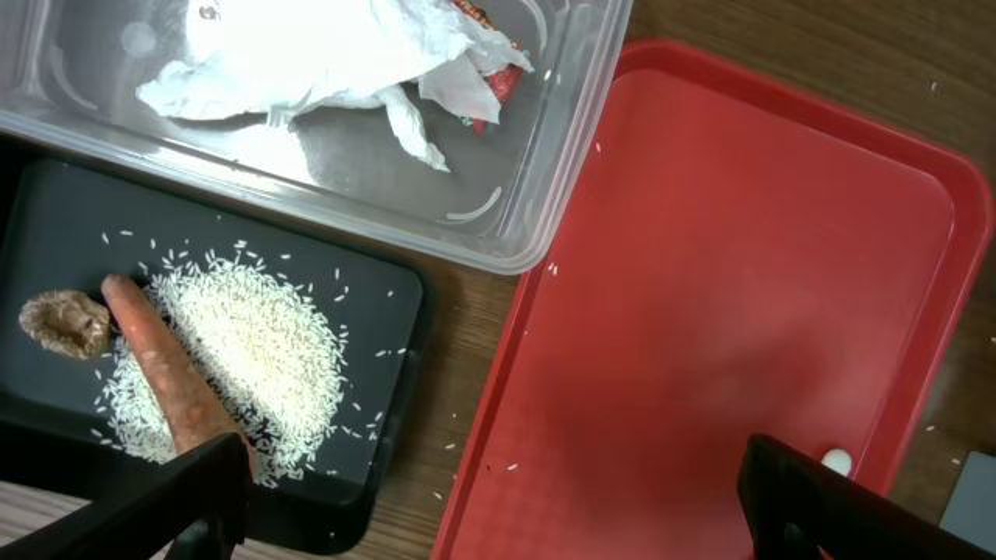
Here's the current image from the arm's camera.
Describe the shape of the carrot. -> The carrot is long and narrow, tapering toward one end.
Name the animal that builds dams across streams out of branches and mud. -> The beaver builds dams out of branches and mud.
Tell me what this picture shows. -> A black tray holding white rice, a carrot and a wrinkled brown item sits on a wooden surface beside a red tray and a clear plastic container with crumpled white tissue, with dark gripper fingers at the bottom edge.
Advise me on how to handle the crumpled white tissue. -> Pinch it gently to avoid tearing.
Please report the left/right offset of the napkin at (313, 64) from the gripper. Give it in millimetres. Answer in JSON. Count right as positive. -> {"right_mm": -104}
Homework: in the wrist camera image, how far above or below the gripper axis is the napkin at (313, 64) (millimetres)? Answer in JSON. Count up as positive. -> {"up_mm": 57}
